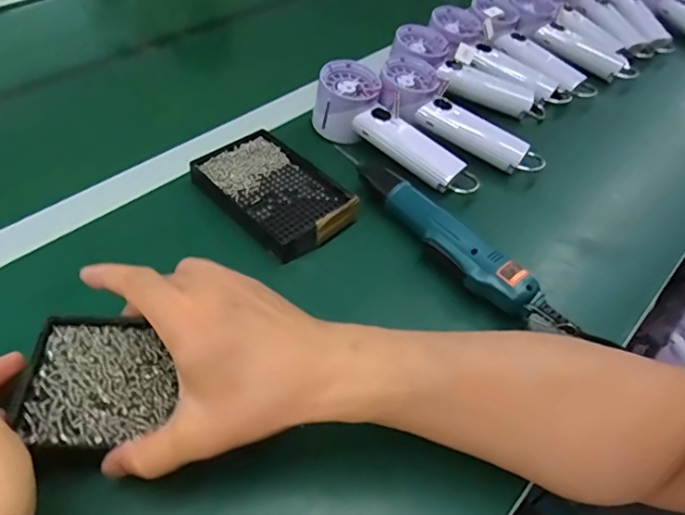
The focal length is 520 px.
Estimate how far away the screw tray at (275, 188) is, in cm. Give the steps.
Edge pixels: (224, 146), (331, 238)
True size ≈ 13.1 cm
Size in pixels = √((331 - 224)² + (238 - 146)²) = 141 px
Distance from the camera = focal length × true size / size in pixels = 520 × 13.1 / 141 = 48.3 cm
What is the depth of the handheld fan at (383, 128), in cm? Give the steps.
Edge pixels: (313, 106), (480, 184)
True size ≈ 18.9 cm
Size in pixels = √((480 - 313)² + (184 - 106)²) = 184 px
Distance from the camera = focal length × true size / size in pixels = 520 × 18.9 / 184 = 53.4 cm
